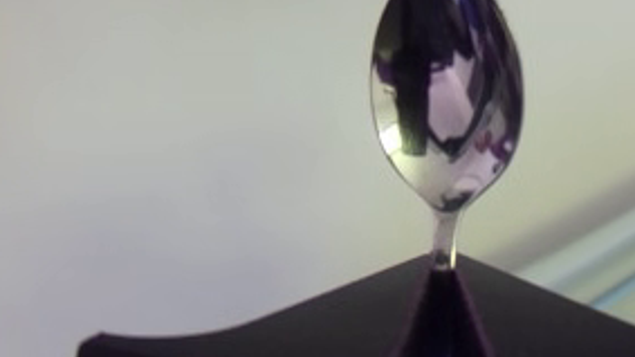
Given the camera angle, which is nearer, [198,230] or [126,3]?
[198,230]

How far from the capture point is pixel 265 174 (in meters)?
0.26

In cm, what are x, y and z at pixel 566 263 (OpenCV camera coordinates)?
(9.8, 3.6, 18.7)

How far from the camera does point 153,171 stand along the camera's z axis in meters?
0.26

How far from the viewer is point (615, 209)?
0.792 ft

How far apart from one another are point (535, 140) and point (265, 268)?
0.16 metres

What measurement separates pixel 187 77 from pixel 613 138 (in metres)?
0.25

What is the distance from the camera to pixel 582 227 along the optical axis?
0.781 ft

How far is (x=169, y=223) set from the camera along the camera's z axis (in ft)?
0.80

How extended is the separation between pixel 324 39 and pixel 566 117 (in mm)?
150

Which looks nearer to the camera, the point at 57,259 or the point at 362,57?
the point at 57,259

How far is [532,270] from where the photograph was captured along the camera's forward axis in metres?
0.19

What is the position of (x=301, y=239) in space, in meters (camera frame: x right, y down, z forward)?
(-0.008, 0.028, 0.240)

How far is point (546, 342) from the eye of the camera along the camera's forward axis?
0.171 feet

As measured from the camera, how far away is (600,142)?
260 millimetres

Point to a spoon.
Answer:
(449,90)

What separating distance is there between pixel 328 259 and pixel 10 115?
0.699ft

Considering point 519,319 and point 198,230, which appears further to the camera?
point 198,230
